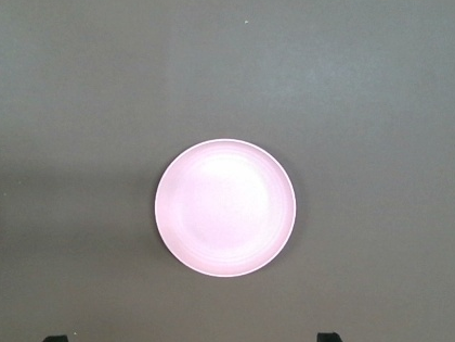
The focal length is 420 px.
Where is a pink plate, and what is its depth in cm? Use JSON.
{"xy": [224, 207], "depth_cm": 59.9}
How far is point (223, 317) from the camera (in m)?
0.635
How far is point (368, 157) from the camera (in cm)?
59.1
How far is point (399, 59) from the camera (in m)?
0.567
